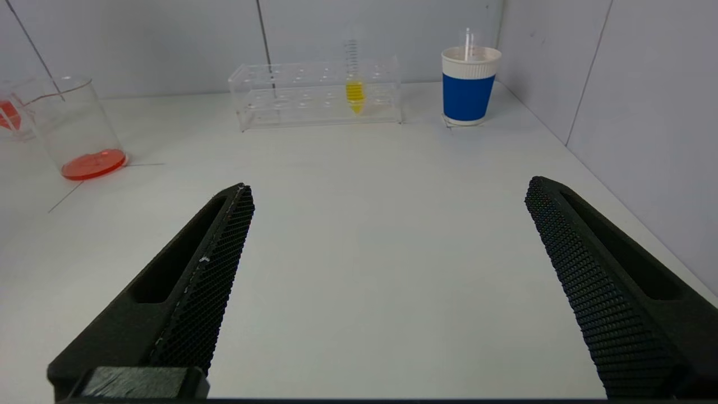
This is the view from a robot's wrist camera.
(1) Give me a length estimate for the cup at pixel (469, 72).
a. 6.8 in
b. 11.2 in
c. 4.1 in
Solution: c.
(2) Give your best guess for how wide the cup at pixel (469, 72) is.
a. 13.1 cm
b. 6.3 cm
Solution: b.
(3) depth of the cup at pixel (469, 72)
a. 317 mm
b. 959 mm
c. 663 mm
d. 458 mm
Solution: d.
